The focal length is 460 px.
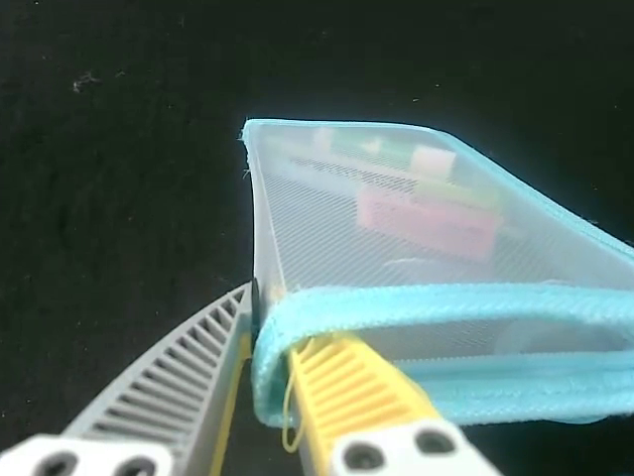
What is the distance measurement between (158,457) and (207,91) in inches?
11.96

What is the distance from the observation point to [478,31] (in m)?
0.356

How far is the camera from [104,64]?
0.343 m

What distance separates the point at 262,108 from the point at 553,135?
0.204 m

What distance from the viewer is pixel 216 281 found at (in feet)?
0.922

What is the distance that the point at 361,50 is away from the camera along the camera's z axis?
13.74 inches

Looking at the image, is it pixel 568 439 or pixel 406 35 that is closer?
pixel 568 439

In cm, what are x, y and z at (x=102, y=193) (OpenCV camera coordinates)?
(-14.3, -3.0, 30.3)

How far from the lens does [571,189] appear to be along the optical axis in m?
0.306

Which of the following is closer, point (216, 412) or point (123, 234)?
point (216, 412)

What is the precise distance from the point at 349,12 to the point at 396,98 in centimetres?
8.9

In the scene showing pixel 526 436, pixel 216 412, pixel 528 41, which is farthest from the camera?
pixel 528 41

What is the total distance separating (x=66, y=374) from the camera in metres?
0.261

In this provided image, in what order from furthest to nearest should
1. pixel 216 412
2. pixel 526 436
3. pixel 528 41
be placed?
pixel 528 41, pixel 526 436, pixel 216 412

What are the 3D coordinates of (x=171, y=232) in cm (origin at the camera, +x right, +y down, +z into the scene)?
(-9.4, -0.4, 29.3)

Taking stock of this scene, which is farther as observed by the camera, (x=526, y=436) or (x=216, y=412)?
(x=526, y=436)

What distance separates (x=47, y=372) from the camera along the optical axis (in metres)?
0.262

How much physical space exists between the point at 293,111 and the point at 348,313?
0.245 m

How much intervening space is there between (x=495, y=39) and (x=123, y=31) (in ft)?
0.944

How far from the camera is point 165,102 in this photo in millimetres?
331

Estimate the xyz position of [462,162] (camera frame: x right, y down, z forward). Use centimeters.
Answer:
(9.0, -4.7, 28.7)

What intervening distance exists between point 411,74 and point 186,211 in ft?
0.628

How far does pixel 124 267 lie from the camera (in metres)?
0.285
